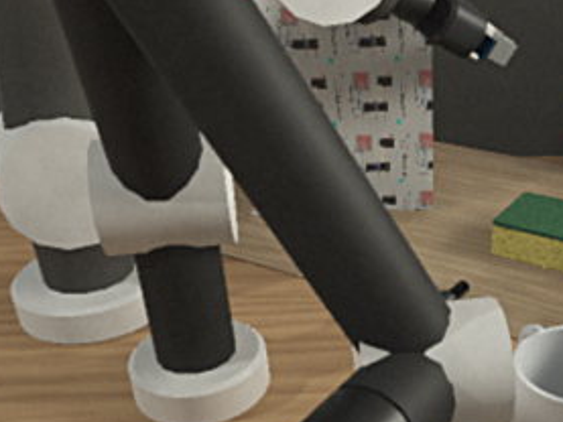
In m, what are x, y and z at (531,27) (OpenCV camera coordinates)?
(0.360, -0.264, 1.257)

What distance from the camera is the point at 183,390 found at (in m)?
0.619

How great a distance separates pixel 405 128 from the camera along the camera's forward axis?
87.7cm

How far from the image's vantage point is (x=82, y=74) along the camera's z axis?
1.655ft

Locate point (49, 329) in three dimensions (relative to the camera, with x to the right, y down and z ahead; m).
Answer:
(-0.190, 0.100, 0.745)

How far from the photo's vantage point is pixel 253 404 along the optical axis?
2.111 feet

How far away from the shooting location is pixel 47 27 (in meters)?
0.667

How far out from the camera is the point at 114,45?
0.476 metres

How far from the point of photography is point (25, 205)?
0.696 m

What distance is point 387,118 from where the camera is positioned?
875 mm

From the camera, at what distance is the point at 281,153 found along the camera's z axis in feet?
1.434
